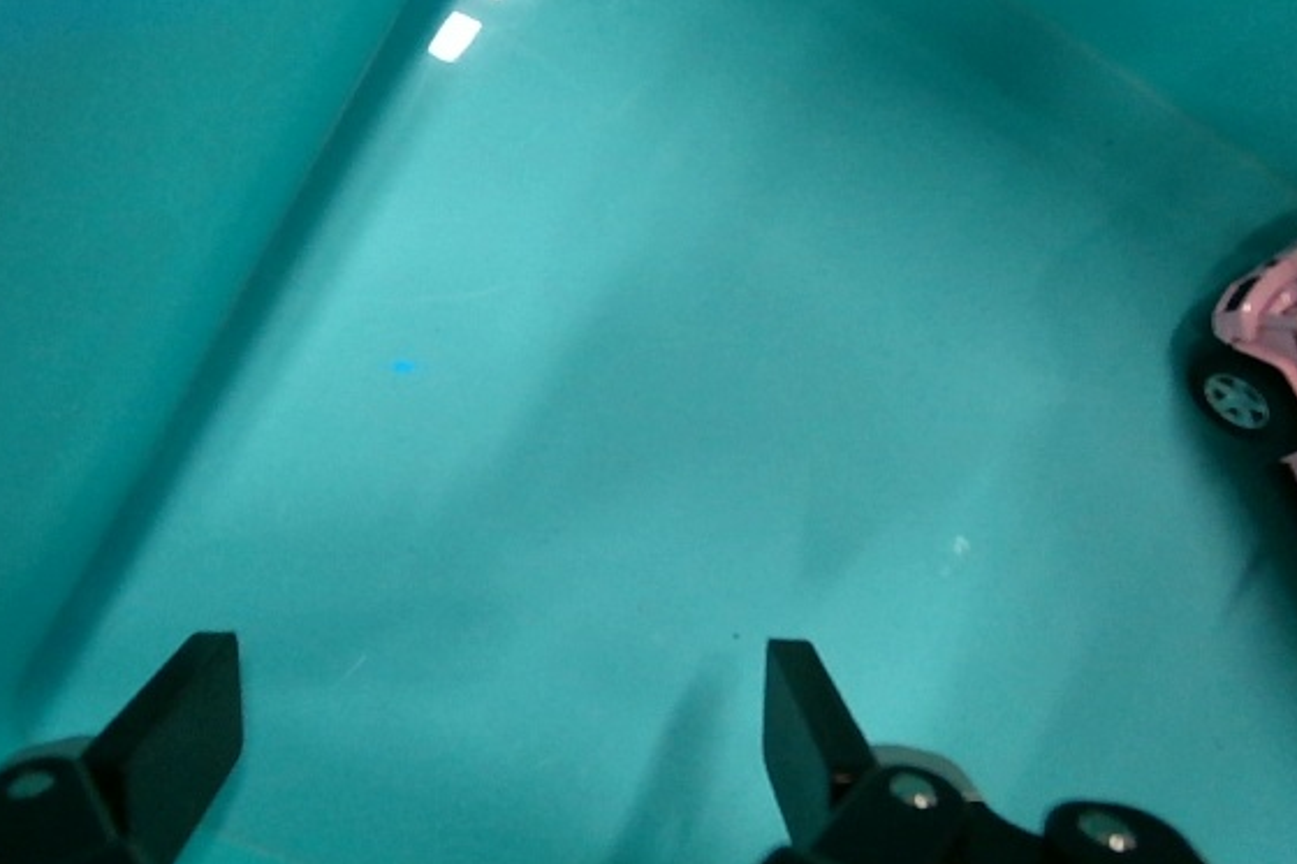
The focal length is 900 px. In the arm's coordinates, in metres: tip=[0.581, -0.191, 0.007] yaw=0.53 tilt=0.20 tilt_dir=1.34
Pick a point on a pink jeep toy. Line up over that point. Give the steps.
Pink jeep toy: at (1263, 348)
Going straight down, the gripper lands at: (503, 634)
Error right in the picture ≈ 0.152 m
Error up in the picture ≈ 0.055 m
Picture right, in the arm's axes = (cos(yaw), sin(yaw)) = (cos(0.53), sin(0.53)) = (0.863, 0.506)
Picture up, in the arm's axes = (-sin(yaw), cos(yaw)) = (-0.506, 0.863)
Move = error right × picture right + error up × picture up = 0.152 × (0.863, 0.506) + 0.055 × (-0.506, 0.863) = (0.103, 0.124) m
Target = tip + move = (0.581, -0.191) + (0.103, 0.124) = (0.684, -0.067) m
Length of the move = √(0.103² + 0.124²) = 0.161 m
Lined up before the move (within 0.02 m)? 0.161 ≥ 0.02, so no
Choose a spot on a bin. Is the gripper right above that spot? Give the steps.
Bin: at (587, 330)
Going straight down, the gripper lands at: (503, 634)
Error right in the picture ≈ 0.017 m
Error up in the picture ≈ 0.061 m
Picture right, in the arm's axes = (cos(yaw), sin(yaw)) = (cos(0.53), sin(0.53)) = (0.863, 0.506)
Picture up, in the arm's axes = (-sin(yaw), cos(yaw)) = (-0.506, 0.863)
Move = error right × picture right + error up × picture up = 0.017 × (0.863, 0.506) + 0.061 × (-0.506, 0.863) = (-0.016, 0.061) m
Target = tip + move = (0.581, -0.191) + (-0.016, 0.061) = (0.565, -0.130) m
Length of the move = √((-0.016)² + 0.061²) = 0.063 m
Lined up (within 0.02 m)? 0.063 ≥ 0.02, so no
